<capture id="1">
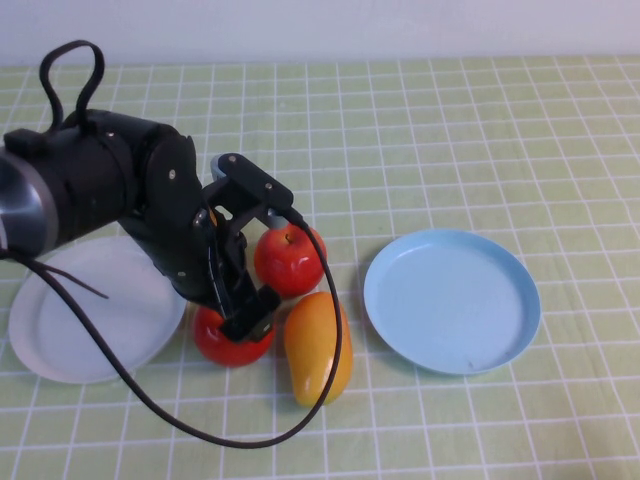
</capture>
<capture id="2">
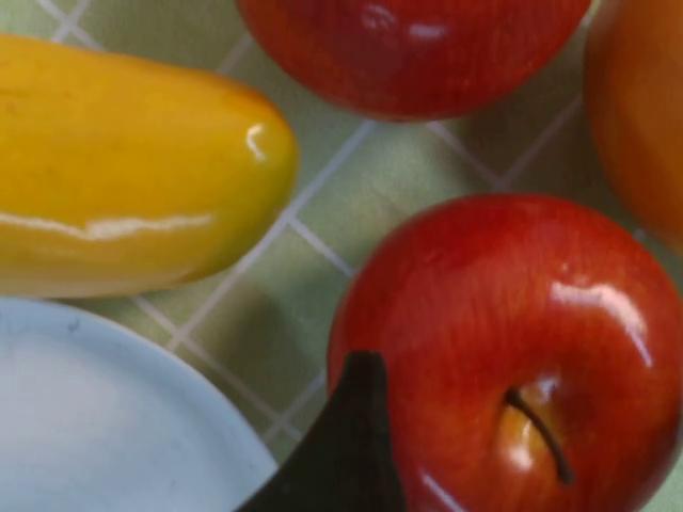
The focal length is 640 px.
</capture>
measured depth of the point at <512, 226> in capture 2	5 inches.
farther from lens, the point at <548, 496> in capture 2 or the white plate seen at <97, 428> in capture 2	The white plate seen at <97, 428> in capture 2.
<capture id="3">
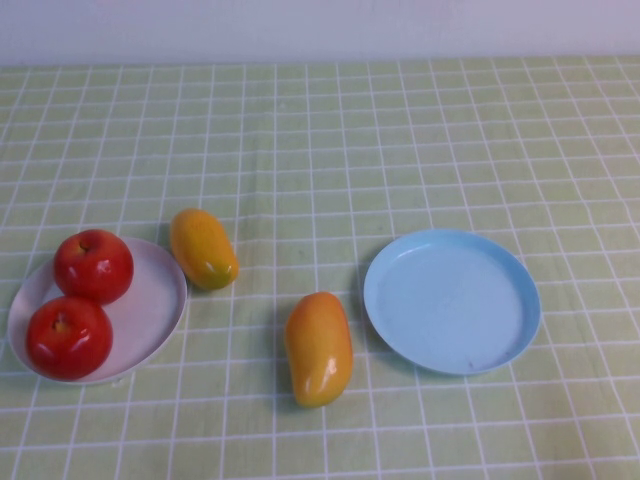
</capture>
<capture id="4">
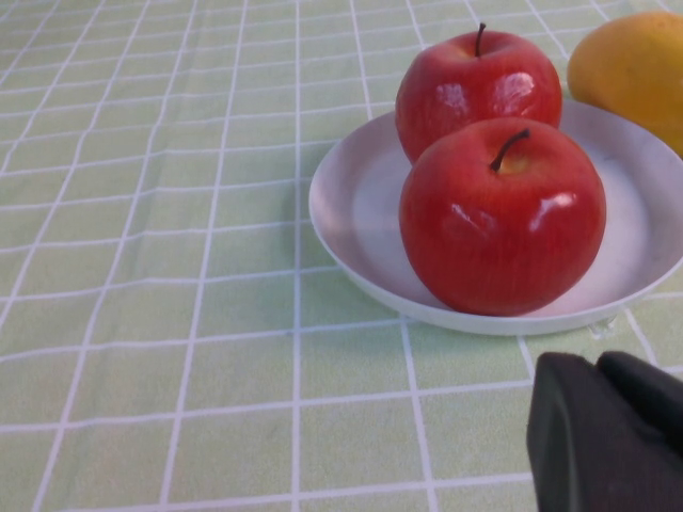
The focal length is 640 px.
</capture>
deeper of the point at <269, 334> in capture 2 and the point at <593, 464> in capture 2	The point at <269, 334> in capture 2.
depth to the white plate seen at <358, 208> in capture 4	13 inches.
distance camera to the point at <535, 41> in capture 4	19 inches.
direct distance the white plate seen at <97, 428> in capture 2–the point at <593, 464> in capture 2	5 inches.
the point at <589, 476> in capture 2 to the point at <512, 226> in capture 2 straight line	2 inches.
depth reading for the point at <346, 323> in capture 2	5 inches.
